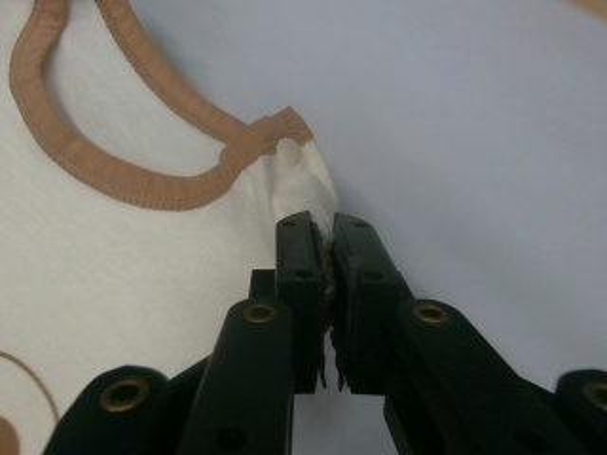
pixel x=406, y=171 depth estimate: 17.8 centimeters
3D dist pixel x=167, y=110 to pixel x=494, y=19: 17.8 centimeters
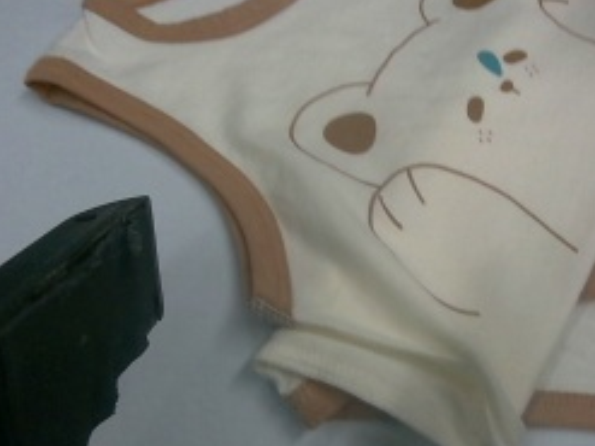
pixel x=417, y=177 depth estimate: 19.2 centimeters
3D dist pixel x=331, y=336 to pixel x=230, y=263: 4.3 centimeters
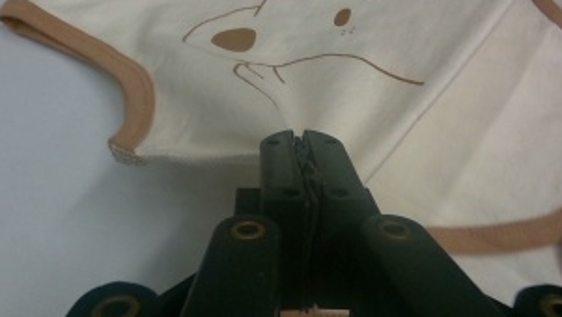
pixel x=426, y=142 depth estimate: 18.8 centimeters
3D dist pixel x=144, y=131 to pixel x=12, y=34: 10.2 centimeters
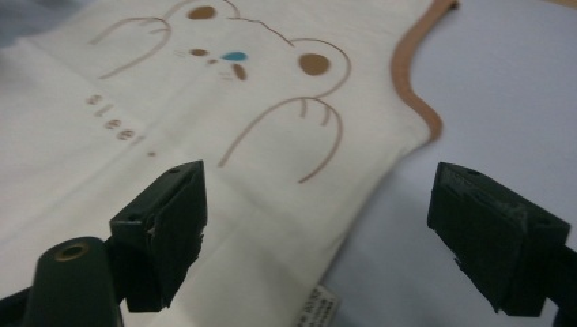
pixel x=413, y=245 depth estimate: 12.8 centimeters
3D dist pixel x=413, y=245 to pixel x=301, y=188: 5.6 centimeters
